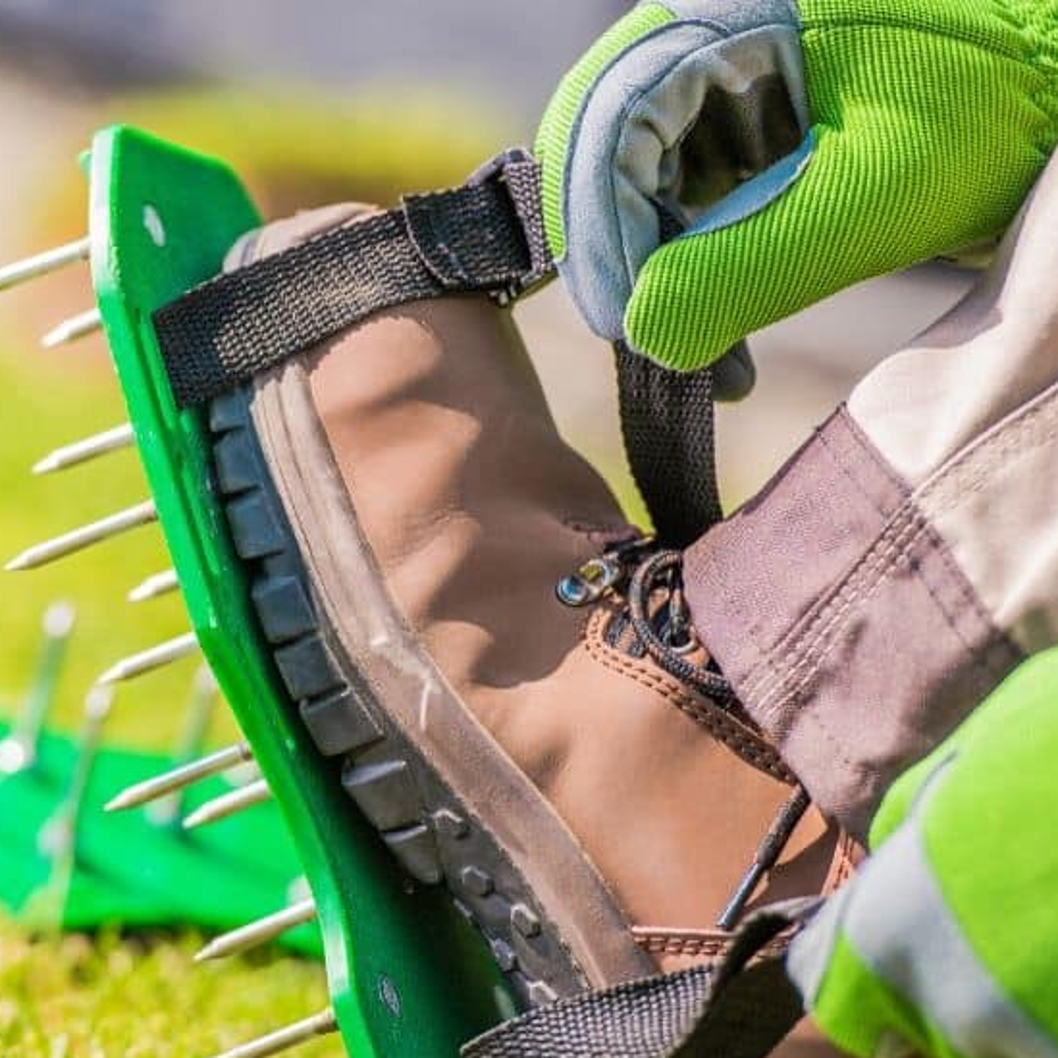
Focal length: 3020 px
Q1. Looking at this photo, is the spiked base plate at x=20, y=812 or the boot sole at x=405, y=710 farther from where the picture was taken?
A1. spiked base plate

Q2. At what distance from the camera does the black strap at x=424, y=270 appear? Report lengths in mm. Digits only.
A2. 753

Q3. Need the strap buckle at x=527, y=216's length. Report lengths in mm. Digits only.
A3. 36

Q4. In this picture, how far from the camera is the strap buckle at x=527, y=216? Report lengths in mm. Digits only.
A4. 759

